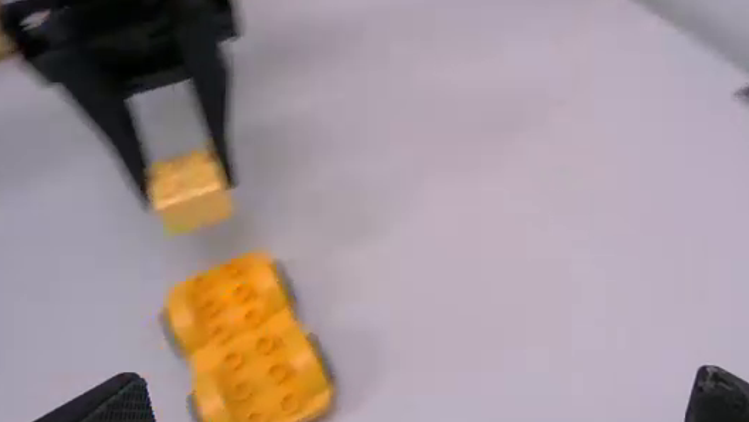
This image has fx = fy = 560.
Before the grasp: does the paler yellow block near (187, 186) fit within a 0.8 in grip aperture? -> No.
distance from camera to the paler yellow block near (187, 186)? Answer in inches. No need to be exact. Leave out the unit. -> 10
